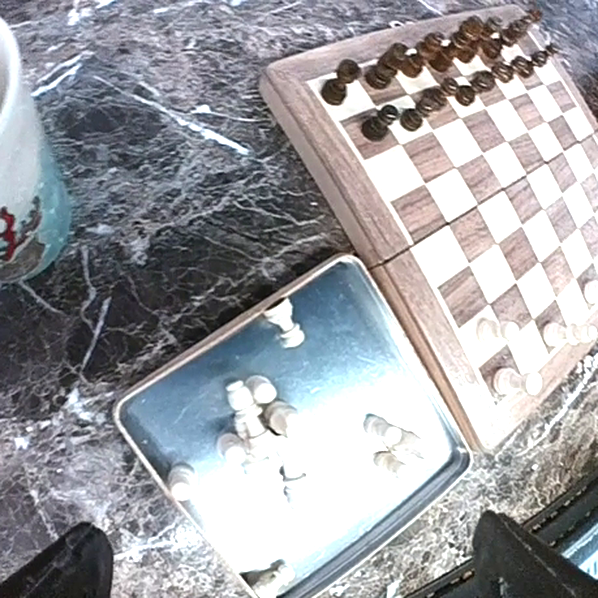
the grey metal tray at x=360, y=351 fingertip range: 7.4 inches
